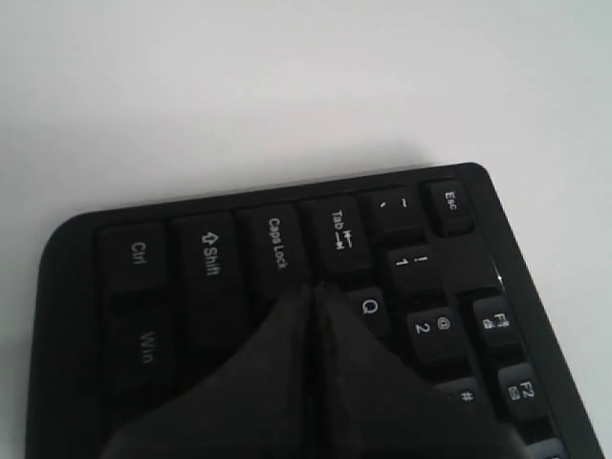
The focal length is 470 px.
pixel column 212, row 392 vs pixel column 189, row 306, which is further away

pixel column 189, row 306

does the camera sit more than 33 cm from pixel column 386, row 212
Yes or no?

no

Estimate the distance from the camera to pixel column 67, row 192. I need it in cm. Leave out the unit.

14.8

Could you tell me how far apart pixel column 283, row 314 and pixel column 386, row 212 really are (cm)? Leave out the unit.

6.0

Tell me if pixel column 283, row 314 is nearer to the camera than 21 cm. Yes or no?

yes

